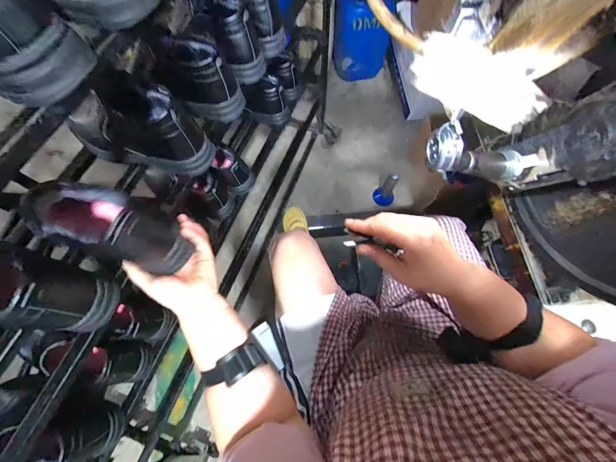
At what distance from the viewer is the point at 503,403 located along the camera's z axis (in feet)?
0.83

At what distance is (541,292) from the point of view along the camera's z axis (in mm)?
510

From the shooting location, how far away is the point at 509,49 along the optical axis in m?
0.19

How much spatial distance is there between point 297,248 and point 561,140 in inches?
18.45

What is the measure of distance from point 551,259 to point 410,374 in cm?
36.5

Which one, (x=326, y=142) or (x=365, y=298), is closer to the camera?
(x=365, y=298)

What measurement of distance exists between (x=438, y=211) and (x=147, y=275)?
2.582 feet

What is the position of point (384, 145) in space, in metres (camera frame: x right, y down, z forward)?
(0.432, -0.487, 1.499)

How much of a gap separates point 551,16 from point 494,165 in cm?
30.4

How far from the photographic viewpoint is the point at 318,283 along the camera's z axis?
578 mm

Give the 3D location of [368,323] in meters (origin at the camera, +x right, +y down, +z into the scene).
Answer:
(0.118, 0.180, 0.516)

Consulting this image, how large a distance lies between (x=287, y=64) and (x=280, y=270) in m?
0.58

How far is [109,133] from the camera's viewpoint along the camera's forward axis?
1.399 ft

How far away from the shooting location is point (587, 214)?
0.41 m

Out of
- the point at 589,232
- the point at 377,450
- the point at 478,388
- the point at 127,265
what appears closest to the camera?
the point at 377,450

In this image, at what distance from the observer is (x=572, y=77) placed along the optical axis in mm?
400

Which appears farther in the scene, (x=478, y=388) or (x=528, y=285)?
(x=528, y=285)

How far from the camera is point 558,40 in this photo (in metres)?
0.19

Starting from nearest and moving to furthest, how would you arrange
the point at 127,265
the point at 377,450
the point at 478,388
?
the point at 377,450, the point at 478,388, the point at 127,265

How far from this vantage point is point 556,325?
1.015ft

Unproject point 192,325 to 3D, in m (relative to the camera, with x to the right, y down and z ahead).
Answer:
(-0.160, 0.131, 0.367)

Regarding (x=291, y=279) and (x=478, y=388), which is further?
(x=291, y=279)

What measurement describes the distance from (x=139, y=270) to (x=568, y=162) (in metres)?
0.61
